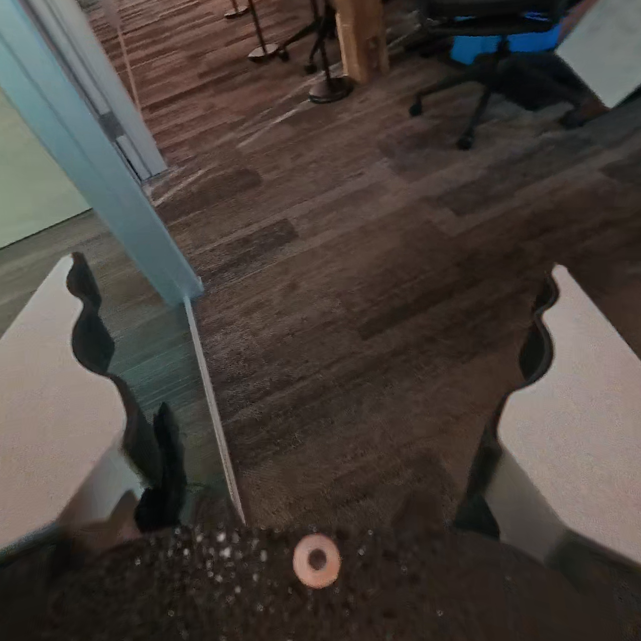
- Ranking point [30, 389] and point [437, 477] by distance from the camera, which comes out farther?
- point [437, 477]
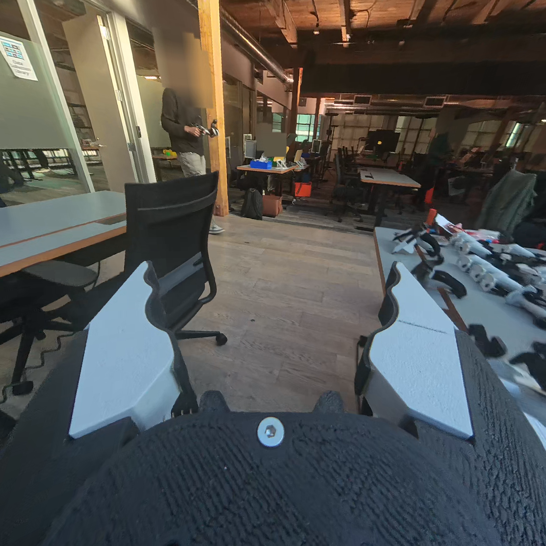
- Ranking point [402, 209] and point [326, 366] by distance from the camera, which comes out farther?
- point [402, 209]
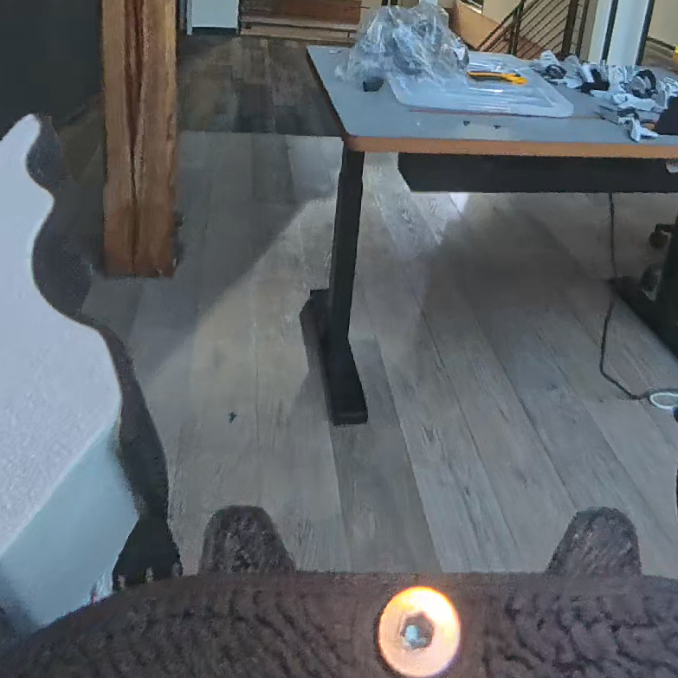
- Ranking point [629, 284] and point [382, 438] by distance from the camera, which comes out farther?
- point [629, 284]
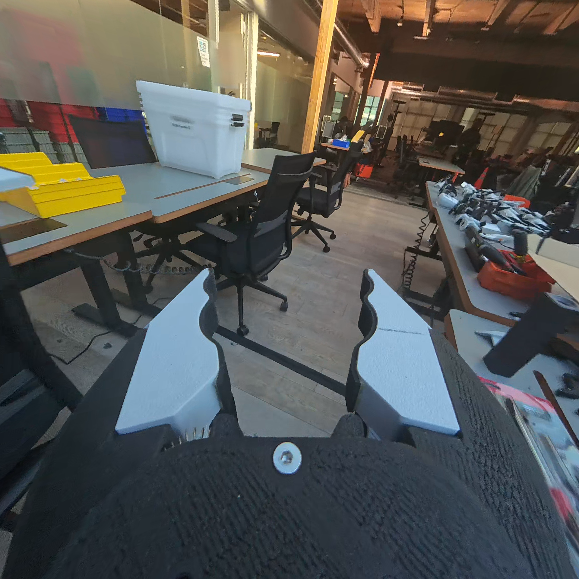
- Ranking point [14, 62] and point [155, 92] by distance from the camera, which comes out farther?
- point [14, 62]
